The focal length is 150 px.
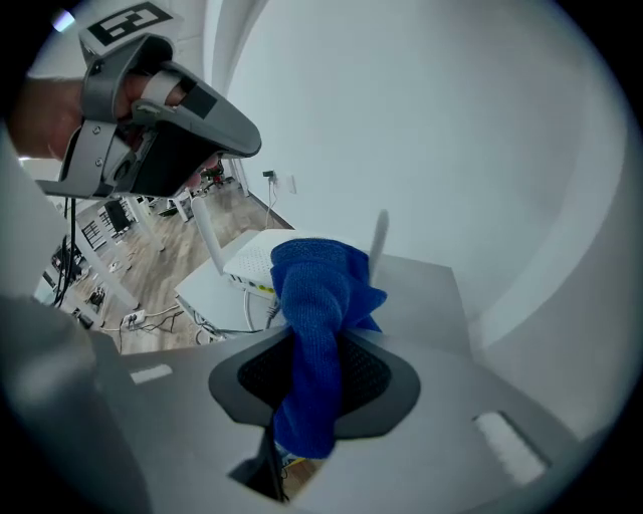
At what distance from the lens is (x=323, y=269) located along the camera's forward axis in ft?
0.337

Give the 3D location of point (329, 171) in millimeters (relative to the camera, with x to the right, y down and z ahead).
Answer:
(23, -265, 444)

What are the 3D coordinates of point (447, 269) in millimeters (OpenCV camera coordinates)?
(217, 26, 218)

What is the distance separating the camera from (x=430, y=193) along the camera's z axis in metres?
0.236

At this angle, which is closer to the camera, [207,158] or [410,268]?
[207,158]

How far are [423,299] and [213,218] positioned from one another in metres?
1.936

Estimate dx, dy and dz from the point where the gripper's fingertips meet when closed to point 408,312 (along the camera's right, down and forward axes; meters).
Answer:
(0.120, 0.023, 0.070)

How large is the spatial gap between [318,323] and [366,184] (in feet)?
1.185

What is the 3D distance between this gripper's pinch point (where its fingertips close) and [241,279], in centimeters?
12.8

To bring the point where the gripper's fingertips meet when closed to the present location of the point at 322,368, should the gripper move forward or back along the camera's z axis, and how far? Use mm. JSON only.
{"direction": "back", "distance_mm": 27}

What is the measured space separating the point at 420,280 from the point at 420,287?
0.046ft

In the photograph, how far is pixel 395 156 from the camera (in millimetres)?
256

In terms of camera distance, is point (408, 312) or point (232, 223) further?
point (232, 223)

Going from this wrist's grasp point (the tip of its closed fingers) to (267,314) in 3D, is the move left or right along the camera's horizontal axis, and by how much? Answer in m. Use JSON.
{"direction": "left", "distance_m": 0.061}

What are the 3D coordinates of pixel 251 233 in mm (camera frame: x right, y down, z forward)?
(-167, -51, 342)

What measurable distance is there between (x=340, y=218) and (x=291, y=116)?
0.435 meters

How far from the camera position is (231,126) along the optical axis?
8.0 cm

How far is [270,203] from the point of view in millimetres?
1134

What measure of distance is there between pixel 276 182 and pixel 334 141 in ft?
1.949

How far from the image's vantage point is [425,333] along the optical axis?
0.153 meters

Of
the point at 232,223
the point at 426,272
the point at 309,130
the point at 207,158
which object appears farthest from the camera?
the point at 232,223

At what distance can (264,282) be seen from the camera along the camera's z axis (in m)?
0.171

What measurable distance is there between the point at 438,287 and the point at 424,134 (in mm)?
257

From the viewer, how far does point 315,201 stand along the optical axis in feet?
1.940

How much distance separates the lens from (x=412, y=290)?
19.9cm

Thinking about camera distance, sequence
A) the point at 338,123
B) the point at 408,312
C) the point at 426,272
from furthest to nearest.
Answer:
the point at 338,123, the point at 426,272, the point at 408,312

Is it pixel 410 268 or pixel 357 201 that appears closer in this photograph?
pixel 410 268
